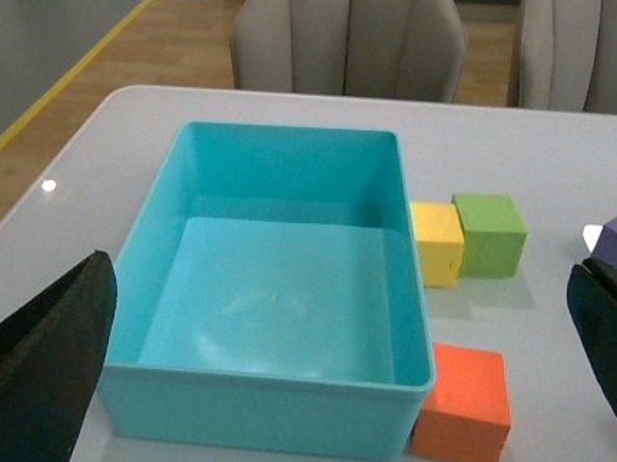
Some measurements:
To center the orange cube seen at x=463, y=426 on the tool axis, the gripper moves 11.6 centimetres to the right and 29.5 centimetres down.
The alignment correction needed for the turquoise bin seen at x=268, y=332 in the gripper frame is 2.4 centimetres to the left and 33.3 centimetres down.
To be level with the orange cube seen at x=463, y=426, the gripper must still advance 17.2 centimetres.
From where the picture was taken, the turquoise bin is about 52.3 centimetres away.
